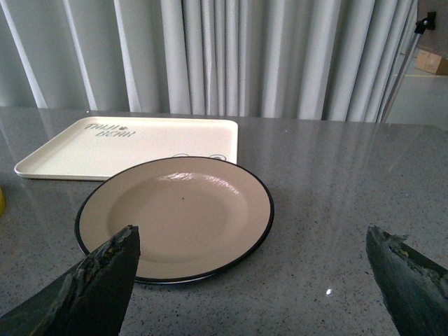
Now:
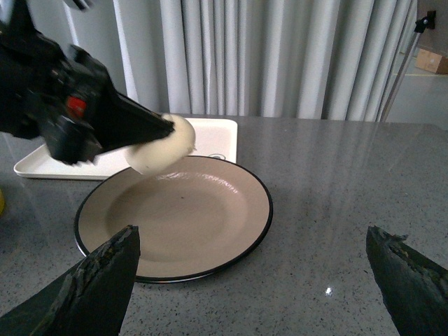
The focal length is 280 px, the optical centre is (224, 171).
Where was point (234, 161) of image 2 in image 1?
[234, 162]
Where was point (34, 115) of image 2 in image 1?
moved
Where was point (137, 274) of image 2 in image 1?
[137, 274]
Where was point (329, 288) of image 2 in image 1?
[330, 289]
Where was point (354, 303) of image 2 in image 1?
[355, 304]
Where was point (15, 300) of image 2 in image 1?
[15, 301]
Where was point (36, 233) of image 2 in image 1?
[36, 234]
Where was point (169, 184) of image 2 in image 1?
[169, 185]
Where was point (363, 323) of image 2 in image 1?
[364, 325]
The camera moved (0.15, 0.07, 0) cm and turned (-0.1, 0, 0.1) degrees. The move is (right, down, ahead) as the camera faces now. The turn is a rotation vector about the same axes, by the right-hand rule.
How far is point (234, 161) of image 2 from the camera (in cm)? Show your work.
Same point in image 1: (234, 162)
Lens distortion: small
Corrected for the turn = (234, 162) rotated by (0.1, 0, -0.1) degrees = (234, 161)
Parallax in x = 234 - 234 = 0 px, too small to triangulate
Estimated depth ≈ 50.5 cm
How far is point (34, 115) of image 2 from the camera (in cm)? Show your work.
Same point in image 1: it moved, so can't triangulate
Estimated depth ≈ 17.5 cm
